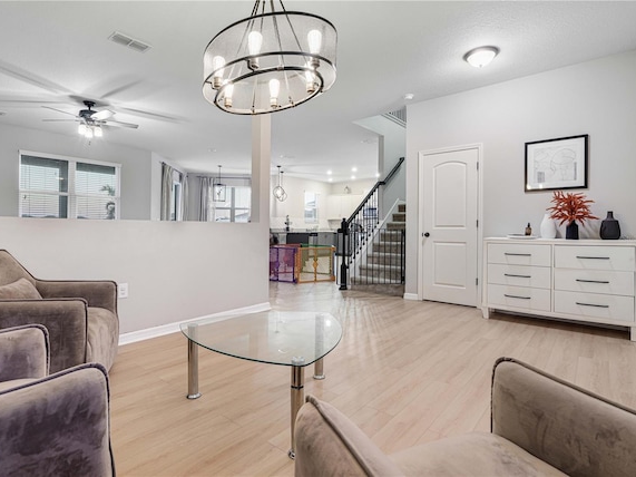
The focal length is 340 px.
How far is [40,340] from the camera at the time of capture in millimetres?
1110

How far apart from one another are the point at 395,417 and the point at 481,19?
3.20 metres

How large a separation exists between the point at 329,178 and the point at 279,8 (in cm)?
965

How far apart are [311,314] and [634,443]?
6.33 ft

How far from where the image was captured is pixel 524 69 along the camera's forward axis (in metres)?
3.86

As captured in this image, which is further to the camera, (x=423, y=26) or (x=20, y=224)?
(x=423, y=26)

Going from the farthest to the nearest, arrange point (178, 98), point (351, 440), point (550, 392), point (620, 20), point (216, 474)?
point (178, 98) → point (620, 20) → point (216, 474) → point (550, 392) → point (351, 440)

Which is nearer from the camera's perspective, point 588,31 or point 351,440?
point 351,440

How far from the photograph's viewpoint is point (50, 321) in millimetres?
1584

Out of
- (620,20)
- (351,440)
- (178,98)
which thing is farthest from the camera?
(178,98)

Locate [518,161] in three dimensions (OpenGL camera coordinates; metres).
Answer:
(2.37, 0.92, -4.09)

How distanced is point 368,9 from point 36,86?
4430mm

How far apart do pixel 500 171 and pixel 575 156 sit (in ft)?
2.35

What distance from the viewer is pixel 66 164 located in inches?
271

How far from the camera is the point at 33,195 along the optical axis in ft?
21.1

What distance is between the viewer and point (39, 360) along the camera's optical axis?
1.09 meters

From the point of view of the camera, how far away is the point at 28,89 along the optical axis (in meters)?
4.42

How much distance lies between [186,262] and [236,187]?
28.3 ft

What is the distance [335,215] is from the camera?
12864 millimetres

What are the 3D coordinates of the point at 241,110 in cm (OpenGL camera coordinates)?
(-53, 88, -229)

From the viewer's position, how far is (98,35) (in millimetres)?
3152

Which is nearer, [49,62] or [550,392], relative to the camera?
[550,392]

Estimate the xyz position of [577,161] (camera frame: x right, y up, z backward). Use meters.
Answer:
(2.79, 0.83, -3.74)
